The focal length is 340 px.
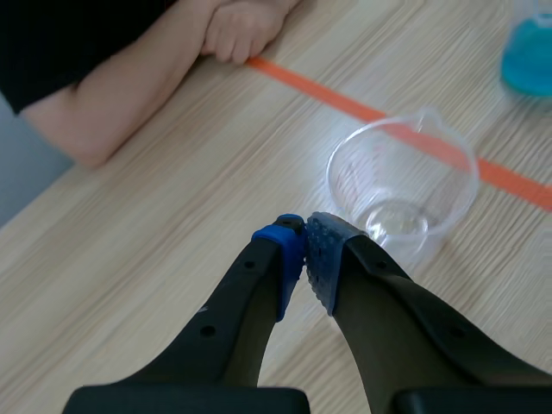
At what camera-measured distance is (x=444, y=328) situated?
0.066 m

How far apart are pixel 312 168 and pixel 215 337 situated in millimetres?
294

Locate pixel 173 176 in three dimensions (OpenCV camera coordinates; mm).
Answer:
(-123, -45, 399)

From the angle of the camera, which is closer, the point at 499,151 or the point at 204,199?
the point at 499,151

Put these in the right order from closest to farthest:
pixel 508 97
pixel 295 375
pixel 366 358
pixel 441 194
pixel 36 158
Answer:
pixel 366 358
pixel 295 375
pixel 441 194
pixel 508 97
pixel 36 158

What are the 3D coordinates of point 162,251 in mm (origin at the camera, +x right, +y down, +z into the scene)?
(-120, 39, 351)

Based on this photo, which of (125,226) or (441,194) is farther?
(125,226)

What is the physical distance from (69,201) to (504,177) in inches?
18.95

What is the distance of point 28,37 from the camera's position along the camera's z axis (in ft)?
1.176

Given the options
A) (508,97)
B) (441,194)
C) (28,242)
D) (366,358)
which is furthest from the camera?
(28,242)

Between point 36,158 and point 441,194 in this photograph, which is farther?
point 36,158

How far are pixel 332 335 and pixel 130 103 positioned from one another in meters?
0.359

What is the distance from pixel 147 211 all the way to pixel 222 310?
339 millimetres

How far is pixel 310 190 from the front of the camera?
336 mm

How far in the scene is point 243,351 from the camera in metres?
0.073

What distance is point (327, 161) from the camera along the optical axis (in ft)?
1.139

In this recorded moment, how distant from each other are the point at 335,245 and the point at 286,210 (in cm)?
23.5

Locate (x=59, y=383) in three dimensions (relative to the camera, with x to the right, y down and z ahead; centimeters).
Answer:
(-20.4, 15.8, 31.2)

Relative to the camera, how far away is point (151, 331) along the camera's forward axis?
0.311m

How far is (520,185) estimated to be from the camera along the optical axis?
27.8 cm

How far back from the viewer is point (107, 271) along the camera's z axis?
35.9 centimetres

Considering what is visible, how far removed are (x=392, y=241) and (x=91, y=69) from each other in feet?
1.309

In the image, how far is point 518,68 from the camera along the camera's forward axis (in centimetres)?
30.2
